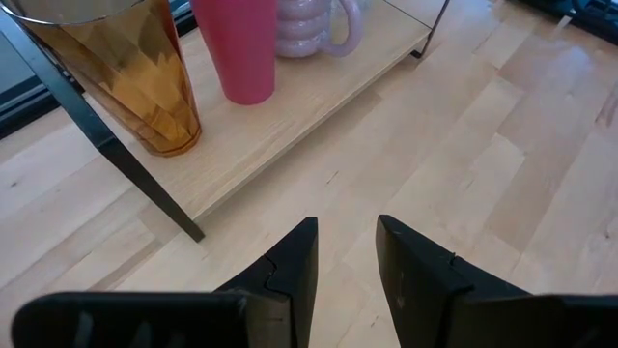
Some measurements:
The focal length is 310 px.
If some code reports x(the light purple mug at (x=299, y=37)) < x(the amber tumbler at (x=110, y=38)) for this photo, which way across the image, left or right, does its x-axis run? left
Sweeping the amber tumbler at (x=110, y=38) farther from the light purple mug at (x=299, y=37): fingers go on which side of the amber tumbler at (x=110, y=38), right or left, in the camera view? right
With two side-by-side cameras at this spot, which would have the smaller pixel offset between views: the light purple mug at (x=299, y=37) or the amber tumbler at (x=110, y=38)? the light purple mug
